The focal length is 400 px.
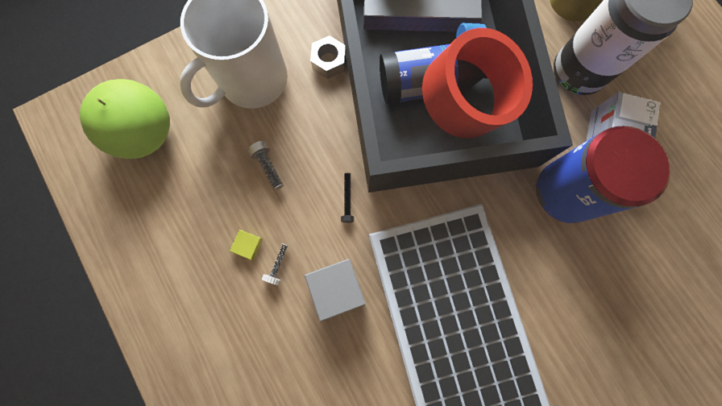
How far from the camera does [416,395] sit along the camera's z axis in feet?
1.315

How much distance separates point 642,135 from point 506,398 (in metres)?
0.278

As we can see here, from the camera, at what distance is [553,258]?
0.442 meters

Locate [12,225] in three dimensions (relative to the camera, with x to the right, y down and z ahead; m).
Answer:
(-1.112, 0.071, 1.275)

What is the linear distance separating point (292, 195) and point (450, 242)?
0.184m

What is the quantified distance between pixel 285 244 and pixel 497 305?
9.26 inches

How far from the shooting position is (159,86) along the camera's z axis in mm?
479

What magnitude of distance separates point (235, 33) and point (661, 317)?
56.6cm

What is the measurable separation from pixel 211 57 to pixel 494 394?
42.5 centimetres

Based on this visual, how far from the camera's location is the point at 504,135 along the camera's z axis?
0.466 m

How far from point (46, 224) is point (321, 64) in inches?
50.30

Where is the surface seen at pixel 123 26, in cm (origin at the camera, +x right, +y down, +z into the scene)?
(-83.9, -62.6, 141.4)

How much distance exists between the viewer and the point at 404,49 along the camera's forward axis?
487 mm

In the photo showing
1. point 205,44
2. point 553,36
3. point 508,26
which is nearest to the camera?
point 205,44

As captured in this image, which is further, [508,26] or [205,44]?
[508,26]

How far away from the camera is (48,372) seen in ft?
3.907

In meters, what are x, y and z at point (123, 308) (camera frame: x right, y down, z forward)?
(-0.255, 0.114, 0.429)

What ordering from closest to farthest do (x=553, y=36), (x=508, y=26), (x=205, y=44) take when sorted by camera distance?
1. (x=205, y=44)
2. (x=508, y=26)
3. (x=553, y=36)

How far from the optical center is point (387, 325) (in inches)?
16.83

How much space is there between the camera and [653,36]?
14.41 inches

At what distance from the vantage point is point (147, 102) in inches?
16.09
